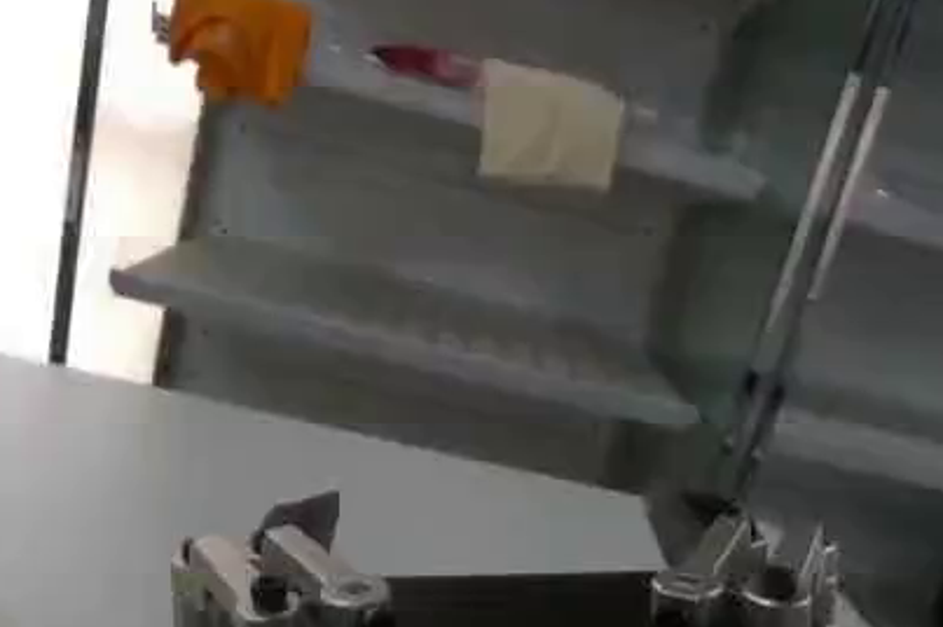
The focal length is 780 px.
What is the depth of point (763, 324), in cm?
107.2
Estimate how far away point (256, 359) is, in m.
1.544
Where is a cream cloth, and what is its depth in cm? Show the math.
Location: (551, 115)
Endpoints: (482, 117), (618, 144)
Span in pixels = √((618 - 482)² + (144 - 117)²) = 139 px
Actual span ≈ 19.6 cm
Distance = focal length × actual span / span in pixels = 780 × 19.6 / 139 = 110.0 cm
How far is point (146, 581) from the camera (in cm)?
39.1
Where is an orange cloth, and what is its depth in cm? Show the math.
Location: (239, 29)
Endpoints: (171, 34), (306, 50)
Span in pixels = √((306 - 171)² + (50 - 34)²) = 136 px
Actual span ≈ 18.8 cm
Distance = focal length × actual span / span in pixels = 780 × 18.8 / 136 = 107.8 cm
